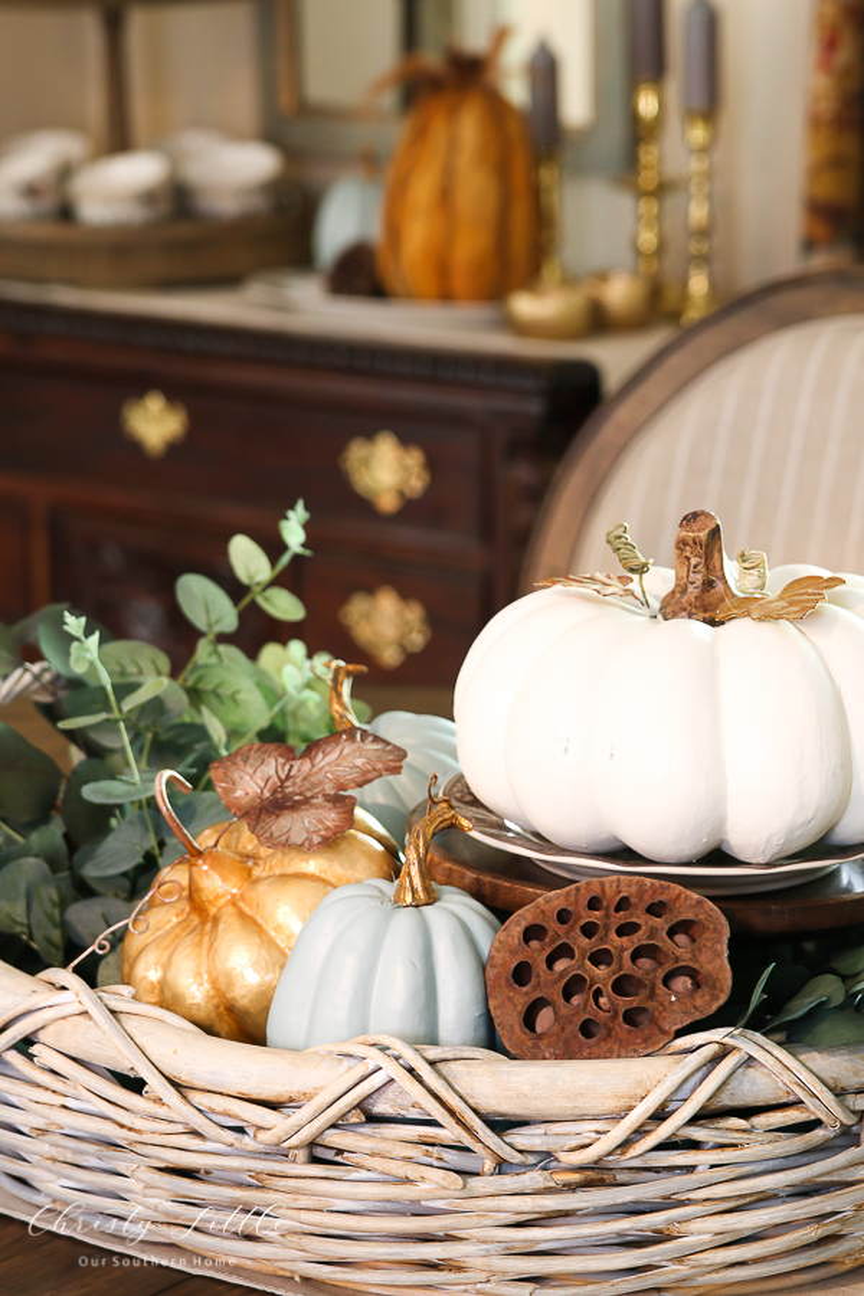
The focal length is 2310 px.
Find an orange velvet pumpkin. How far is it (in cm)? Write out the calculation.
Pixel: (461, 192)
Endpoints: (452, 298), (470, 59)
Size in pixels = √((470 − 452)² + (298 − 59)²) = 240 px
Real size ≈ 25.3 cm
Depth = focal length × real size / size in pixels = 2310 × 25.3 / 240 = 243.5 cm
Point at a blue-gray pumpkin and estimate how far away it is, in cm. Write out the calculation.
Pixel: (390, 961)
Endpoints: (272, 1044), (474, 900)
Size in pixels = √((474 − 272)² + (1044 − 900)²) = 248 px
Real size ≈ 11.5 cm
Depth = focal length × real size / size in pixels = 2310 × 11.5 / 248 = 107.1 cm
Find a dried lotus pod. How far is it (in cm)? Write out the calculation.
Pixel: (605, 969)
Endpoints: (490, 998), (726, 938)
Size in pixels = √((726 − 490)² + (998 − 938)²) = 244 px
Real size ≈ 11.1 cm
Depth = focal length × real size / size in pixels = 2310 × 11.1 / 244 = 105.1 cm
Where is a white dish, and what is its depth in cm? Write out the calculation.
Pixel: (367, 307)
Endpoints: (244, 287), (500, 321)
Size in pixels = √((500 − 244)² + (321 − 287)²) = 258 px
Real size ≈ 27.3 cm
Depth = focal length × real size / size in pixels = 2310 × 27.3 / 258 = 244.4 cm
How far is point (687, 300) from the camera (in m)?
2.394
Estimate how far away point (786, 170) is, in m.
2.469
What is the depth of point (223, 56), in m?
3.044
